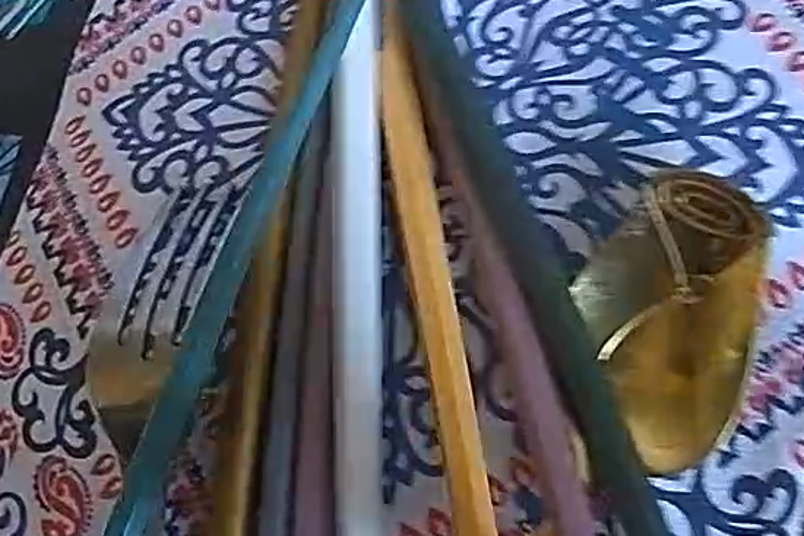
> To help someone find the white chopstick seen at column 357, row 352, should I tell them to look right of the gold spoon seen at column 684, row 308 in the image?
no
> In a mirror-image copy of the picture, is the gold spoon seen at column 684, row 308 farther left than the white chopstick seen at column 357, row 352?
yes
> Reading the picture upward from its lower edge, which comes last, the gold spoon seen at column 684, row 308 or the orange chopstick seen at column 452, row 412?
the gold spoon
